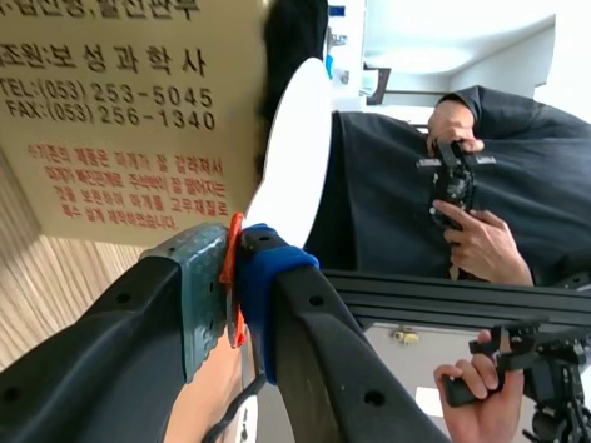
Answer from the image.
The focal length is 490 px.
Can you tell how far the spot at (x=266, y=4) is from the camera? Roughly 0.13 m.
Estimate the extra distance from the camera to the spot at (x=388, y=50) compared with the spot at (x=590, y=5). Close to 0.57 m.
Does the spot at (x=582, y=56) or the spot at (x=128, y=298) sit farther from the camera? Probably the spot at (x=582, y=56).
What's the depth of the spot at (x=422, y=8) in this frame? The spot at (x=422, y=8) sits about 2.53 m away.
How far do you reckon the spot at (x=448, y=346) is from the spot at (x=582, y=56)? Close to 1.60 m.
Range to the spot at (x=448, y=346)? It's about 2.72 m away.
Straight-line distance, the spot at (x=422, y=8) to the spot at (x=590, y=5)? 0.75 m
